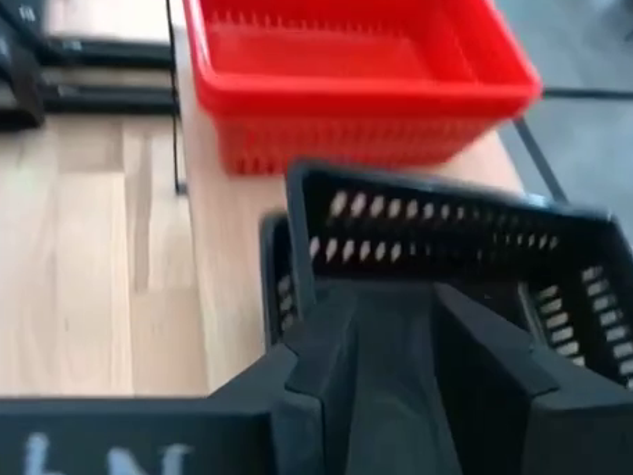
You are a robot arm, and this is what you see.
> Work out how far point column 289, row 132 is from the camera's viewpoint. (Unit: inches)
8.1
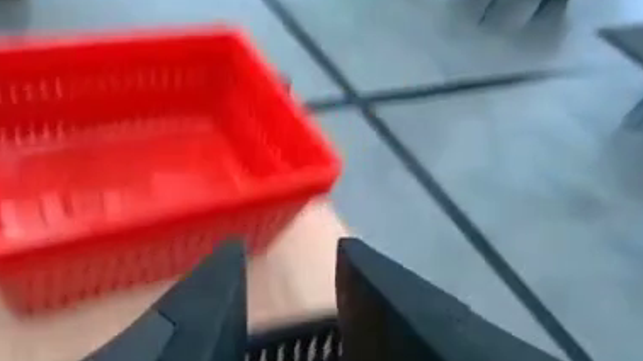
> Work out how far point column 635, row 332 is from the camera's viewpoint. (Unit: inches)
61.2
